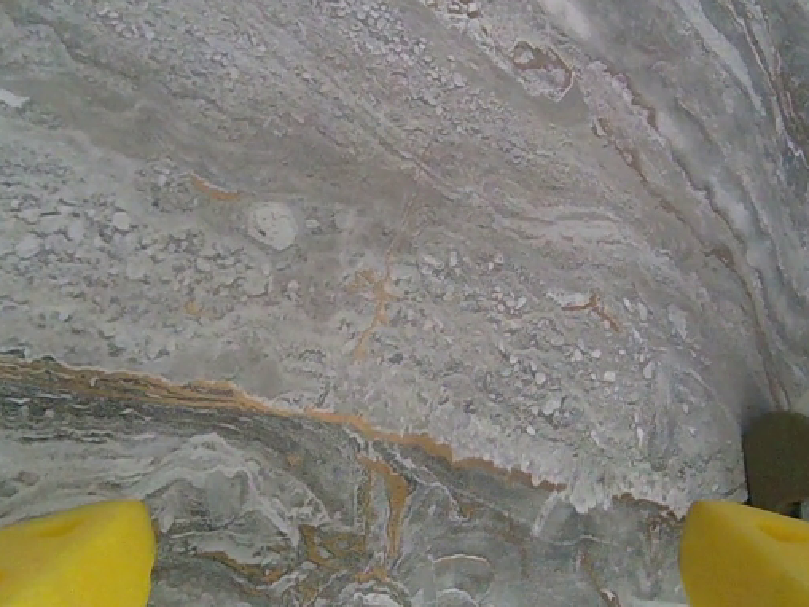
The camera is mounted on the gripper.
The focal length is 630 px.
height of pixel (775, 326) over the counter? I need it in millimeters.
Around 0 millimeters
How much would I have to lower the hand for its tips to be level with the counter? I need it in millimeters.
Around 40 millimeters
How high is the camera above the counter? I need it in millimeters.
Around 125 millimeters
